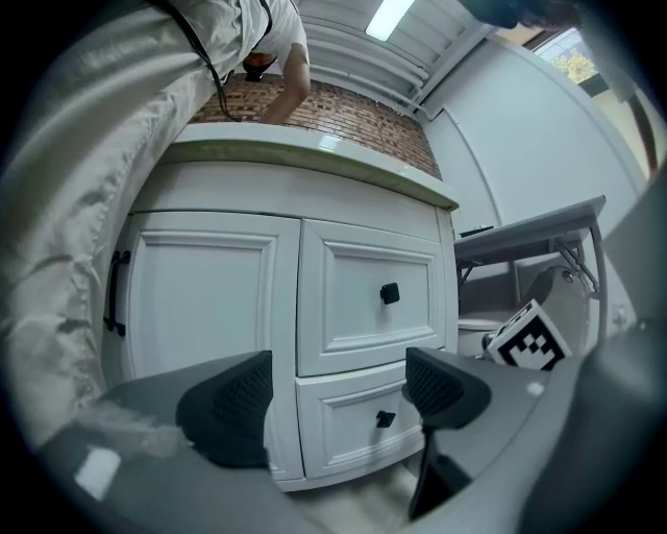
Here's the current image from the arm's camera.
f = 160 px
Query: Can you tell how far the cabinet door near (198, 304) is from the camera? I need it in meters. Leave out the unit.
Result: 0.161
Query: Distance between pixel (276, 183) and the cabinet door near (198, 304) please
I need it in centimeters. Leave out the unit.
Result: 20.3
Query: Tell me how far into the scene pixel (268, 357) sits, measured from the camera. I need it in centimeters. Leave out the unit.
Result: 7.8
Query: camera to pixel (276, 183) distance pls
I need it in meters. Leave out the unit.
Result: 0.216
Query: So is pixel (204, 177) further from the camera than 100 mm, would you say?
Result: yes
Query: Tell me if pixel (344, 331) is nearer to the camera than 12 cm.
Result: no
